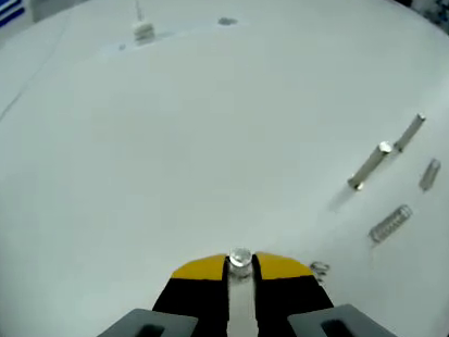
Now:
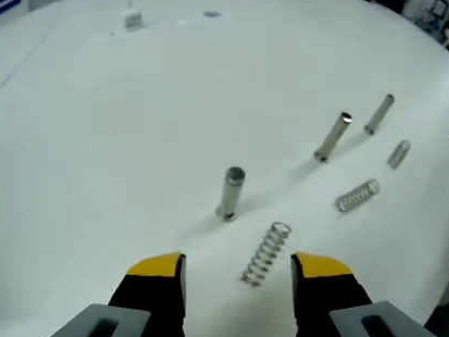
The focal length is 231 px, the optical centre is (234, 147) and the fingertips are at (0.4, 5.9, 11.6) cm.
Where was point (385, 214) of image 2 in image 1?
[415, 240]
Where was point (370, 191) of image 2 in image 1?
[402, 218]
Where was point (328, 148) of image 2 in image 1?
[363, 176]
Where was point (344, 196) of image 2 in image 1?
[377, 225]
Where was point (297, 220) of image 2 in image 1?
[333, 255]
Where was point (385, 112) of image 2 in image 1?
[415, 132]
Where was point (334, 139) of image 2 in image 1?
[370, 168]
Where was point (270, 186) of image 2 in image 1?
[305, 220]
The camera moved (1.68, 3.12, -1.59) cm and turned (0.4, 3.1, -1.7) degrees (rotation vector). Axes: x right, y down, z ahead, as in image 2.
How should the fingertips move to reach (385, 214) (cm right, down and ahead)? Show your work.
Match in image 1: (415, 240)
Lens distortion: too large to triangulate
Depth by eye ≈ 19.1 cm
Right of the camera ≈ 15.4 cm
Down from the camera ≈ 6.8 cm
From the fingertips = (right, down, depth) − fingertips = (15.4, 6.8, 19.1) − (0.4, 5.9, 11.6) = (15.0, 0.9, 7.5) cm
If I closed now, would that point be between the fingertips? no
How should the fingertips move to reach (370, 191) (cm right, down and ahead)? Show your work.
Match in image 1: (402, 218)
Lens distortion: too large to triangulate
Depth by eye ≈ 19.9 cm
Right of the camera ≈ 13.6 cm
Down from the camera ≈ 4.4 cm
From the fingertips = (right, down, depth) − fingertips = (13.6, 4.4, 19.9) − (0.4, 5.9, 11.6) = (13.2, -1.5, 8.3) cm
If I closed now, would that point be between the fingertips? no
